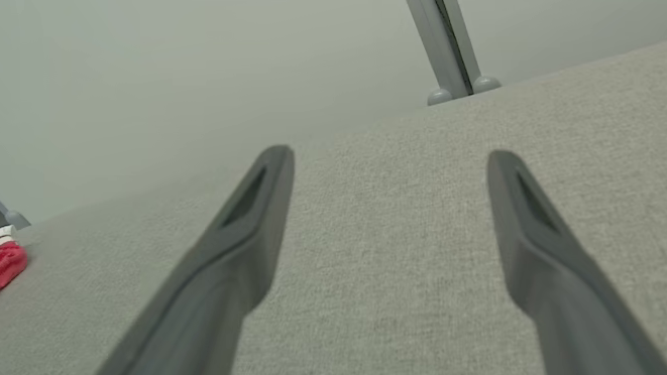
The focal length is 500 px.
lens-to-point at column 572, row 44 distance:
61.4 centimeters
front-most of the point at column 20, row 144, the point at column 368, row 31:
The point at column 368, row 31
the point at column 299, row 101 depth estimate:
78.1 centimeters
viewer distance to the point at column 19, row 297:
46.6 centimeters
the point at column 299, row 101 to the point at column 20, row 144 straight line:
58.3 centimeters
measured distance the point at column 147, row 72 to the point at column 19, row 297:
45.1 centimeters
